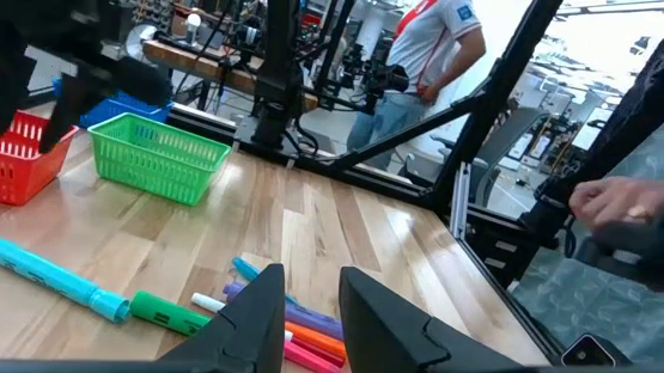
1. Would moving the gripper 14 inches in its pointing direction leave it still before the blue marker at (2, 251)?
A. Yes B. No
B
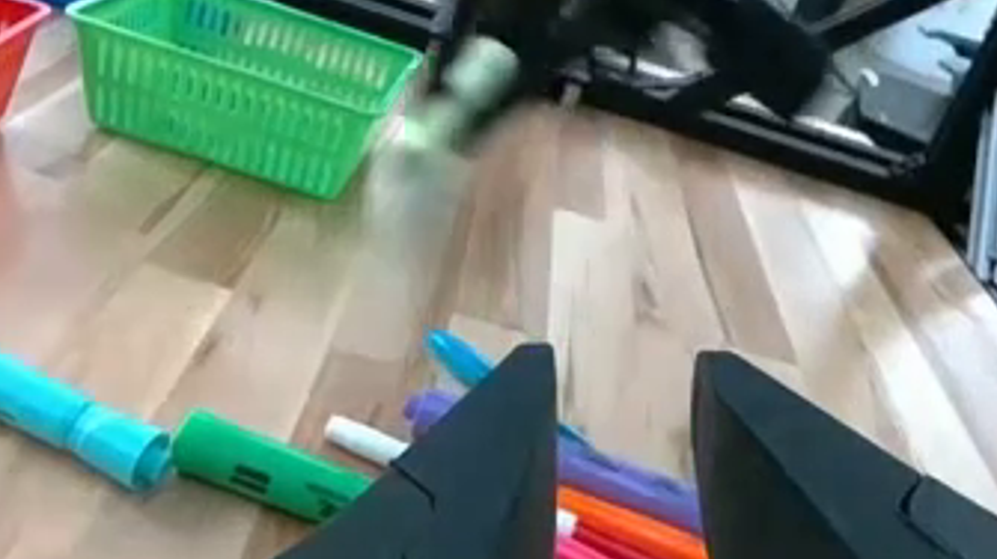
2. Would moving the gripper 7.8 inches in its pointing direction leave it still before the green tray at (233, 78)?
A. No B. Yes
B
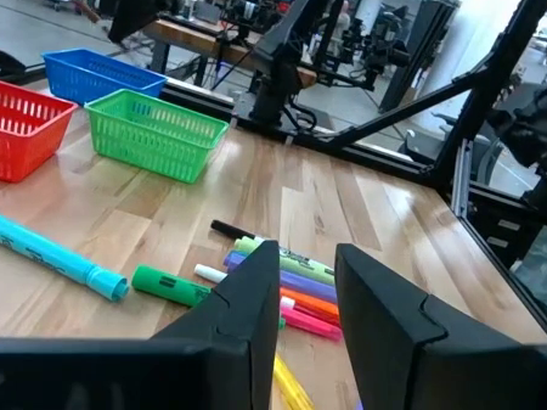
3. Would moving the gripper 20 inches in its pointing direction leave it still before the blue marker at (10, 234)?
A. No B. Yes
A
